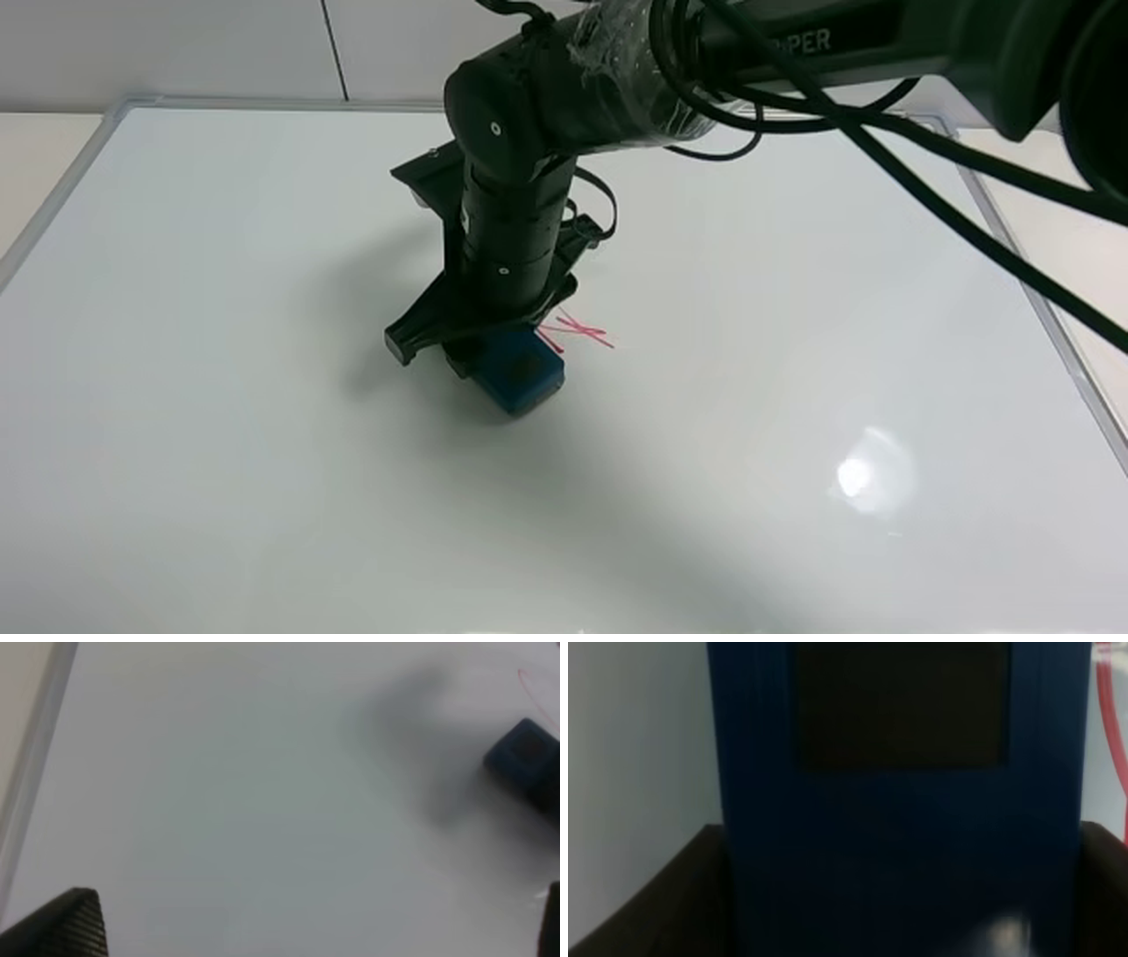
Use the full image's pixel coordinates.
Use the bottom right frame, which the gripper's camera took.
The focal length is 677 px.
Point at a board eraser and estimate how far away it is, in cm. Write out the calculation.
Location: (901, 754)
Edges: (721, 770), (1082, 761)
Size in the image = √((1082 − 721)² + (770 − 761)²) = 361 px
Actual size ≈ 5.8 cm
Depth = focal length × actual size ÷ size in the image = 677 × 5.8 ÷ 361 = 10.9 cm
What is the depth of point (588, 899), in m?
0.09
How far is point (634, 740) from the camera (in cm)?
14.2
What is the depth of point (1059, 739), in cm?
10.7
